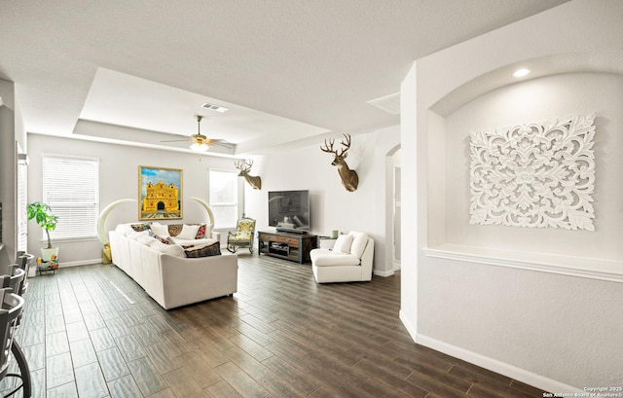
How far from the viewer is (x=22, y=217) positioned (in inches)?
169

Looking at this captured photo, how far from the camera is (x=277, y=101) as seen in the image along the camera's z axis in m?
3.74

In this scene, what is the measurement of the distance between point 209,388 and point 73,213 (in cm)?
597

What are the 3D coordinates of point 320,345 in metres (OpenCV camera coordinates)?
(0.09, 1.44, 2.68)

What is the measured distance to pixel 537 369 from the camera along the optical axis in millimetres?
2080

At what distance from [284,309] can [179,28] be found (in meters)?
3.20

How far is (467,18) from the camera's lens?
2.10 m

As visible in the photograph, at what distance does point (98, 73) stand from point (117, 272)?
12.6 ft

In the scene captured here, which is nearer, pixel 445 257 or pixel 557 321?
pixel 557 321

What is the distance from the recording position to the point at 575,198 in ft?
7.17

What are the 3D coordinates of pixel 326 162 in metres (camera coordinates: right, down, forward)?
(0.35, -0.83, 6.34)

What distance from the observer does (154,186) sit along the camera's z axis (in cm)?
704

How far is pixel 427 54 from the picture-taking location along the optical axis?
2.62m

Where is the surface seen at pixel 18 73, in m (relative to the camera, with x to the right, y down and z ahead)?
(-3.05, -1.31, 2.86)

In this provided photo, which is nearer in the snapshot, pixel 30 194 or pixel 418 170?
pixel 418 170

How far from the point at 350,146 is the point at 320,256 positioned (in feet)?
8.16

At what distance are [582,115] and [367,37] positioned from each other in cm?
181

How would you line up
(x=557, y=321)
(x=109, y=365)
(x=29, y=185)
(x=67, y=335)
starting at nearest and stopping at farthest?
(x=557, y=321)
(x=109, y=365)
(x=67, y=335)
(x=29, y=185)

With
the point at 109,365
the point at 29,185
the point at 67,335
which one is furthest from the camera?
the point at 29,185

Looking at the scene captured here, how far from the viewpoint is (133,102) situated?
178 inches

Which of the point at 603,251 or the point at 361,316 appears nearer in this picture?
the point at 603,251

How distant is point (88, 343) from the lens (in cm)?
275

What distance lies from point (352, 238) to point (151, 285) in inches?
130
